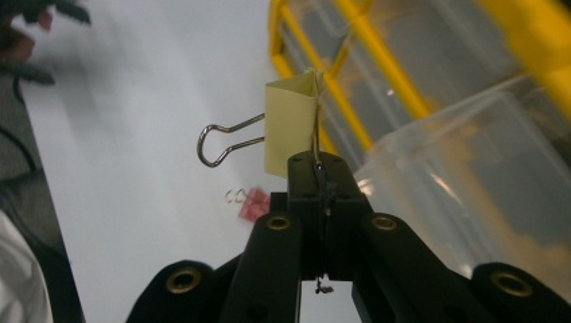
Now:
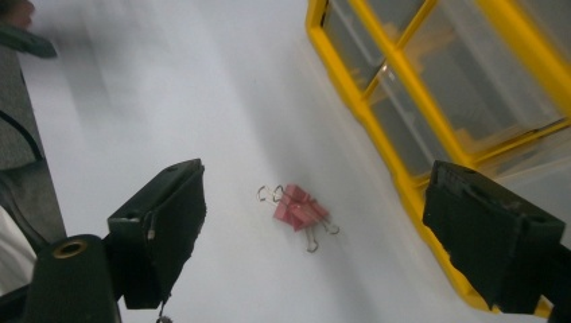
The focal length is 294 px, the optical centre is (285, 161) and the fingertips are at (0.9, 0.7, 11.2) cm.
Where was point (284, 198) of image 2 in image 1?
[247, 200]
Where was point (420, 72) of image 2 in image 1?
[348, 97]
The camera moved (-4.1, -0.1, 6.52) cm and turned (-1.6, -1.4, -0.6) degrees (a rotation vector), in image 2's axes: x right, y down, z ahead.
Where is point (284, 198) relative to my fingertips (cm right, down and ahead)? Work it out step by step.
Match in image 1: (247, 200)
Lens distortion: small
With the camera's turn undone = (247, 200) rotated by (1.6, 1.4, 0.6) degrees = (254, 191)
Disparity in x = 254 - 284 = -30 px
Pixels from centre = 254 - 285 = -31 px
Depth = (focal length * move right - pixels from centre * move ahead) / disparity = (294 * (-4.1) - (-31) * 6.52) / (-30) = (-1205.4 - (-202.12)) / (-30) = -1003.28 / (-30) = 33.4 cm
Right of the camera = (x - centre x) * depth / focal length = (284 - 285) * 33.4 / 294 = -0.1 cm
Down from the camera = (y - centre y) * depth / focal length = (198 - 161) * 33.4 / 294 = 4.2 cm
Offset = (right, down, depth) - fingertips = (-0.1, 4.2, 33.4) - (0.9, 0.7, 11.2) = (-1.0, 3.5, 22.2) cm
Would the fingertips close on that exact spot? no
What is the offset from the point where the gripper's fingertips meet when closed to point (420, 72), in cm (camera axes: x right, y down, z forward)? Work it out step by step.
Match in image 1: (348, 97)
Lens distortion: small
With the camera's turn undone = (348, 97) rotated by (1.6, 1.4, 0.6) degrees = (357, 89)
Disparity in x = 357 - 420 = -63 px
Pixels from centre = 357 - 285 = 72 px
Depth = (focal length * move right - pixels from centre * move ahead) / disparity = (294 * (-4.1) - 72 * 6.52) / (-63) = (-1205.4 - 469.44) / (-63) = -1674.84 / (-63) = 26.6 cm
Right of the camera ~ 12.4 cm
Down from the camera ~ -8.2 cm
Offset = (right, down, depth) - fingertips = (12.4, -8.2, 26.6) - (0.9, 0.7, 11.2) = (11.5, -8.9, 15.4) cm
Would the fingertips close on that exact spot? no
